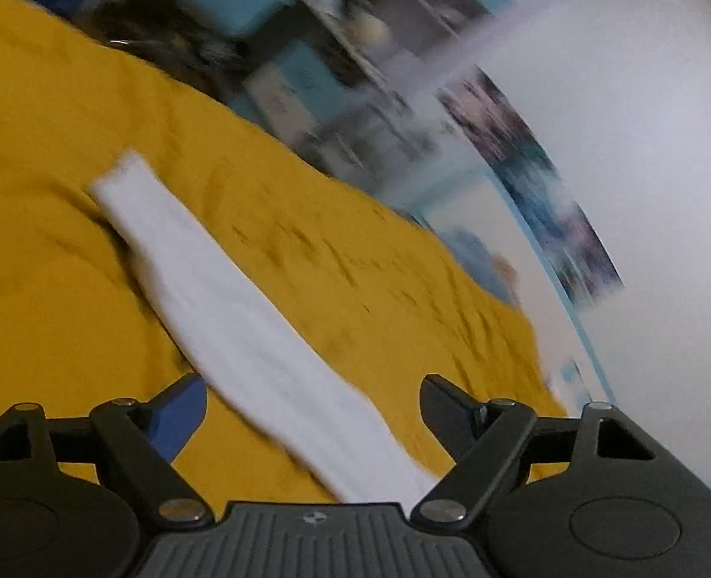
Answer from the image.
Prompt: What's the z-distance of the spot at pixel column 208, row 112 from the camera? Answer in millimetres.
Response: 461 millimetres

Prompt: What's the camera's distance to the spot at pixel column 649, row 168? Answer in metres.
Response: 1.754 metres

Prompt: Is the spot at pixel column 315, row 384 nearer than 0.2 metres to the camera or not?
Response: nope

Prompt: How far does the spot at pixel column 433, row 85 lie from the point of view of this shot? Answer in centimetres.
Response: 201.5 centimetres

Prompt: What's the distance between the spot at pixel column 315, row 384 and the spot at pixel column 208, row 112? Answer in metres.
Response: 0.320 metres

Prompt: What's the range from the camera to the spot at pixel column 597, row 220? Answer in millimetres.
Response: 1848 millimetres

